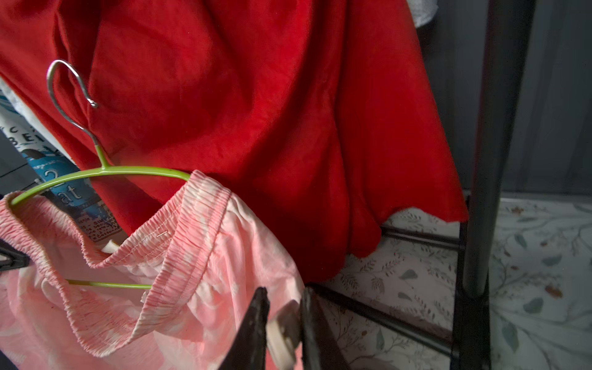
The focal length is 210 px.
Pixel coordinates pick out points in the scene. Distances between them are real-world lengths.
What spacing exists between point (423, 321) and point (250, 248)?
303 millimetres

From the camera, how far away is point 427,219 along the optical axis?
0.438 m

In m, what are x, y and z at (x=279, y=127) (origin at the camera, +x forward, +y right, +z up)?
(0.238, -0.008, 0.058)

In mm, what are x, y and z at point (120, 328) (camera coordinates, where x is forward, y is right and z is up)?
(213, -171, -141)

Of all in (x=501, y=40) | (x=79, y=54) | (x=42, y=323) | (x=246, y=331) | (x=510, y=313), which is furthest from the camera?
(x=510, y=313)

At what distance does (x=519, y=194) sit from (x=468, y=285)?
0.267m

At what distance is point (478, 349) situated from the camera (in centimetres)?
24.6

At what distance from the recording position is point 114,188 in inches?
8.96

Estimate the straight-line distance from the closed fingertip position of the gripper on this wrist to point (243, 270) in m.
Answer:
0.109

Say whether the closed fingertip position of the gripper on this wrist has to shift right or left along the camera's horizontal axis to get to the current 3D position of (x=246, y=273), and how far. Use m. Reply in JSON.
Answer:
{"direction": "left", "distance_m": 0.039}

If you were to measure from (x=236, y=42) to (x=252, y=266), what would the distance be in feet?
0.707

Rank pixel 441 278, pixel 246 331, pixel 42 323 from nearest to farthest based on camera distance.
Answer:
pixel 246 331, pixel 42 323, pixel 441 278

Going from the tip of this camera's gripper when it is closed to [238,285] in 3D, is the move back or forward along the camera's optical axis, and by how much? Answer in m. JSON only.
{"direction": "forward", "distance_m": 0.095}

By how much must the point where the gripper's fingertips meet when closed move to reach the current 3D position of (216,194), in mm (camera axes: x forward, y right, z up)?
(100, -67, 40)

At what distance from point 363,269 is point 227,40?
41.8 centimetres

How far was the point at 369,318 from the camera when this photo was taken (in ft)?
1.095

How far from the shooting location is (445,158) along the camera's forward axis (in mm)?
285

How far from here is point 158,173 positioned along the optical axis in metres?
0.215

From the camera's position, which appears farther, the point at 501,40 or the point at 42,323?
the point at 42,323

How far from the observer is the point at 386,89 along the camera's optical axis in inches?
10.73

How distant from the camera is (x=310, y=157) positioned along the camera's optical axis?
10.52 inches

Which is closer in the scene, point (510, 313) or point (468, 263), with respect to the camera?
point (468, 263)

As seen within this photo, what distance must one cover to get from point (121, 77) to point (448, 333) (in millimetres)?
485

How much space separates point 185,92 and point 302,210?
0.652 ft

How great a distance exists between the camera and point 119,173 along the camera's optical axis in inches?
8.20

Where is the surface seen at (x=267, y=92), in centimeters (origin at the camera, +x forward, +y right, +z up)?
(22.9, -2.2, 9.2)

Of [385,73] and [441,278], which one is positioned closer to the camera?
[385,73]
